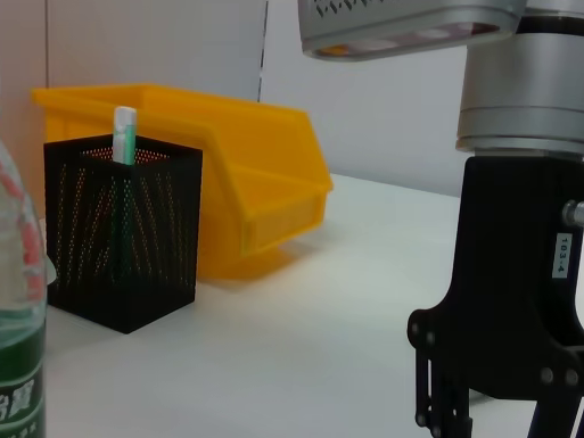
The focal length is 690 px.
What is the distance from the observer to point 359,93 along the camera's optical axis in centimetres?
92.3

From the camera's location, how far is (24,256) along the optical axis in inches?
9.42

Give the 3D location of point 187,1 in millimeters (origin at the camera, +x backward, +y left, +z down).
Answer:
(-768, 115, -238)

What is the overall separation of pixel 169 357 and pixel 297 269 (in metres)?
0.190

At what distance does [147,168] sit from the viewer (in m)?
0.412

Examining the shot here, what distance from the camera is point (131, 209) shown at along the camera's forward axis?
409 mm

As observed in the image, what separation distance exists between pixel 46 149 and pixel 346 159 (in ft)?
1.872

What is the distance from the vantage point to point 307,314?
0.491m

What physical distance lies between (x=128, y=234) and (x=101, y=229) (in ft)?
0.063

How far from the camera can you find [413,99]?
0.903m

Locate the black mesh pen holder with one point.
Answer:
[122, 232]

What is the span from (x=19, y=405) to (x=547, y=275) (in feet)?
0.646

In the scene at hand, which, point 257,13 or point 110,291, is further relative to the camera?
point 257,13

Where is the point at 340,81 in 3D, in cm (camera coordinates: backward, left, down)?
(-92.7, -6.4, -18.2)

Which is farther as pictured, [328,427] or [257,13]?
[257,13]

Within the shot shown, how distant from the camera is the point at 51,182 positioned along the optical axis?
1.416 ft

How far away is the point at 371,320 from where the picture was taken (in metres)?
0.494

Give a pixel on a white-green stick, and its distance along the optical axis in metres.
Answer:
(124, 137), 0.462 metres
